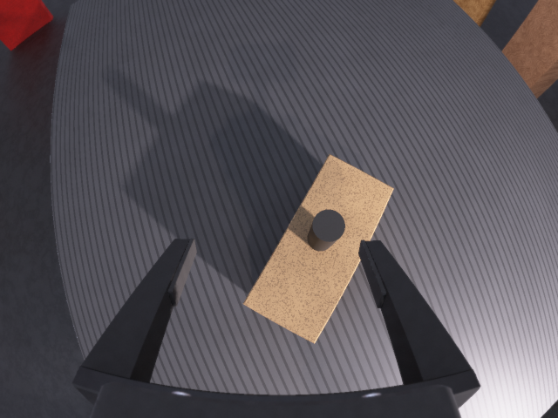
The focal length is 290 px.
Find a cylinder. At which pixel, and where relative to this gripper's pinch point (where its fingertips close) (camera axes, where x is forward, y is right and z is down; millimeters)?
(325,230), offset (39, 26, -4)

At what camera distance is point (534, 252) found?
0.819 feet

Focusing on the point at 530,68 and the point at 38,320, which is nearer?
the point at 530,68

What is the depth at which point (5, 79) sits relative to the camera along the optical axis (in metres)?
1.333

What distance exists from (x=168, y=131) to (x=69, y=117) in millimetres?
183

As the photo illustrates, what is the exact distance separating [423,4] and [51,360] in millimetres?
1677

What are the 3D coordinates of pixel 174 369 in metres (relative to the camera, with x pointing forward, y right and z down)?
(0.235, -0.101, 0.156)

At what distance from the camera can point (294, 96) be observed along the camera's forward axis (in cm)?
30.9

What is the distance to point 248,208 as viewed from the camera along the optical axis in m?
0.276

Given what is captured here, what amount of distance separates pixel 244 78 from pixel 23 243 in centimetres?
139.7

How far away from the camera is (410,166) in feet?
0.926

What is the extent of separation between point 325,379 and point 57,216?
0.354 metres

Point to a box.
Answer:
(312, 273)

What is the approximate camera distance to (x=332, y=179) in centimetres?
20.5

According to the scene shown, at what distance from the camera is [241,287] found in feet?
0.839

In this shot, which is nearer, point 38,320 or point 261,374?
point 261,374

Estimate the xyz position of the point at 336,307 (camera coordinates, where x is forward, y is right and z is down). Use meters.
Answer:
(0.248, 0.053, 0.091)

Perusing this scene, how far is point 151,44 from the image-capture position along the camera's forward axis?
1.139 ft

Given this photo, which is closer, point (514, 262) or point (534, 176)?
point (514, 262)
